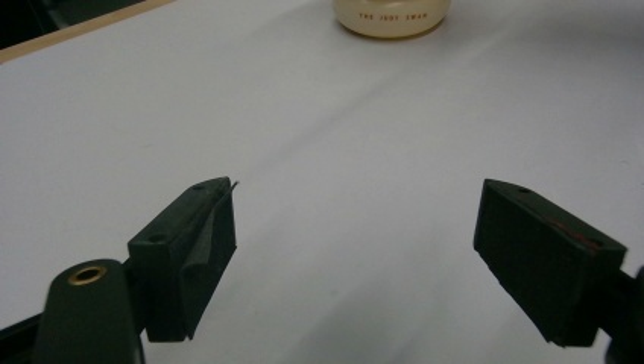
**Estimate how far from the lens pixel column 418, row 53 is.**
262 mm

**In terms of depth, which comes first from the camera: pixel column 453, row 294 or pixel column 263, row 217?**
Pixel column 453, row 294

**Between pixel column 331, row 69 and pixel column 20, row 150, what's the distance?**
219 mm

